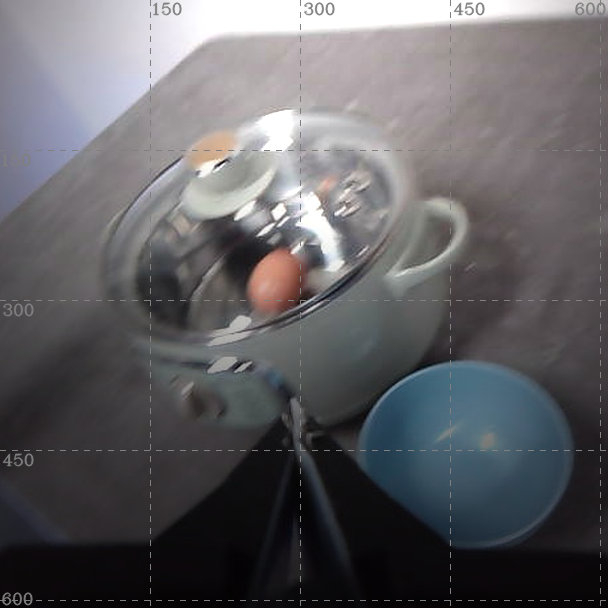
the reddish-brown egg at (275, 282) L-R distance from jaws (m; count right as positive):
-0.016
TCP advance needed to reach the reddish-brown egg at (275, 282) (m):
0.317
